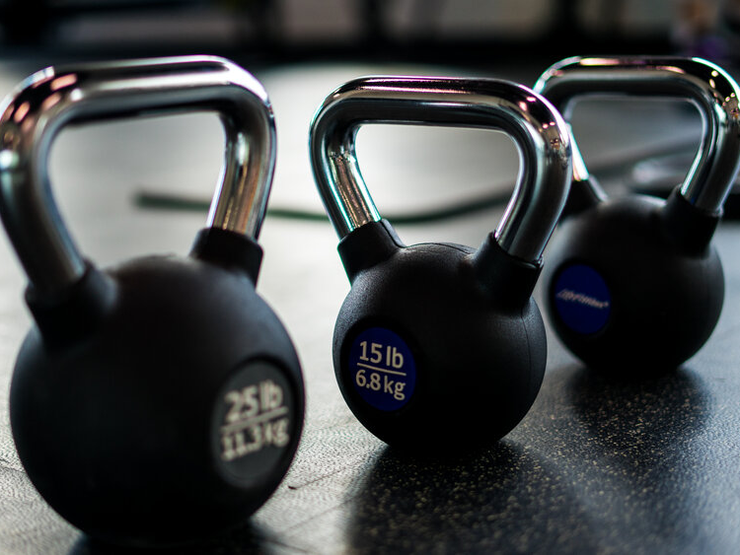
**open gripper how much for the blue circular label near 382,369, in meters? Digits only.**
0.054

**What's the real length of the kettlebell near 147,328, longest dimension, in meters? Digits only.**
0.262

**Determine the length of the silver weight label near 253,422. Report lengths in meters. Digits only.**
0.067

